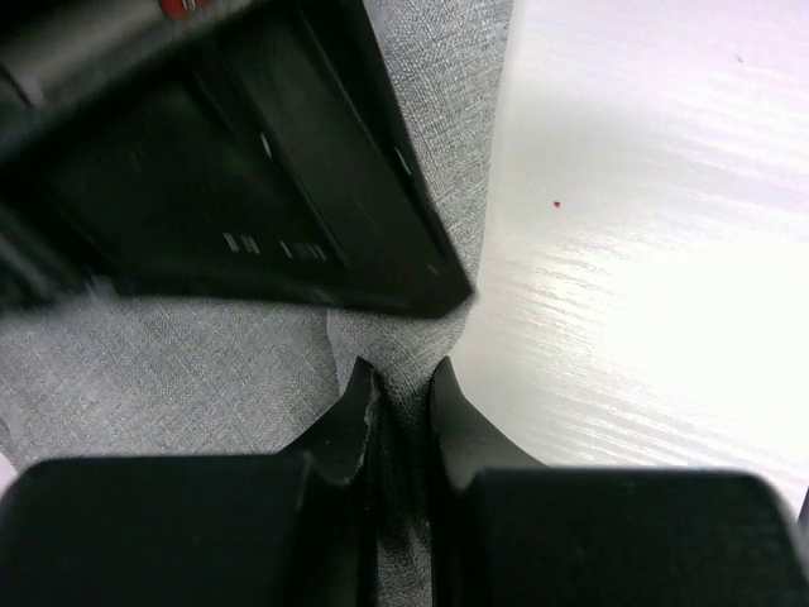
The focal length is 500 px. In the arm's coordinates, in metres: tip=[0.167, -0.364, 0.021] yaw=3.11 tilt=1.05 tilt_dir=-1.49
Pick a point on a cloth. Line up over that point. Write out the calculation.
Cloth: at (158, 376)
Spot straight below the gripper: (405, 367)
Error right in the picture: about -0.092 m
Error up in the picture: about -0.002 m
Picture right, in the arm's axes = (cos(yaw), sin(yaw)) = (cos(3.11), sin(3.11)) = (-1.000, 0.032)
Picture up, in the arm's axes = (-sin(yaw), cos(yaw)) = (-0.032, -1.000)
Move = error right * picture right + error up * picture up = -0.092 * (-1.000, 0.032) + (-0.002) * (-0.032, -1.000) = (0.092, -0.001) m
Goal = tip + move = (0.167, -0.364) + (0.092, -0.001) = (0.259, -0.365) m
Distance to move = sqrt(0.092^2 + (-0.001)^2) = 0.092 m
Lined up before the move (within 0.02 m)? 0.092 >= 0.02, so no
